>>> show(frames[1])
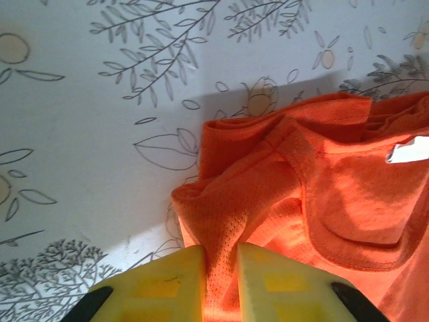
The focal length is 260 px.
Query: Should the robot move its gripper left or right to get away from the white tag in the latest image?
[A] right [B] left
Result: B
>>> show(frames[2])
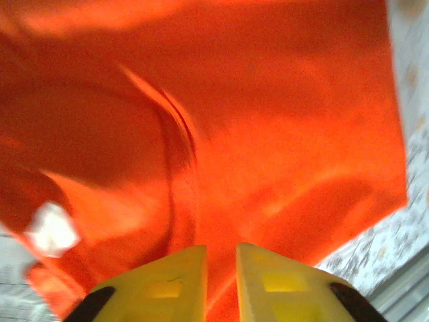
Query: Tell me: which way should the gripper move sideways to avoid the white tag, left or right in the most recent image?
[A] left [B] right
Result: B
